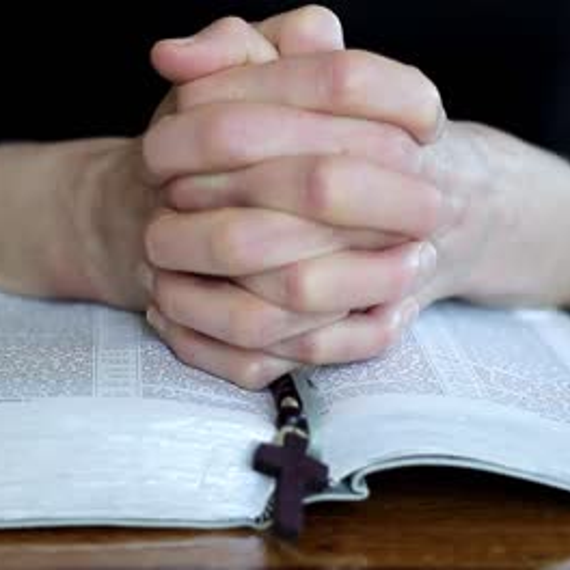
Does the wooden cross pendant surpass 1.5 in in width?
No
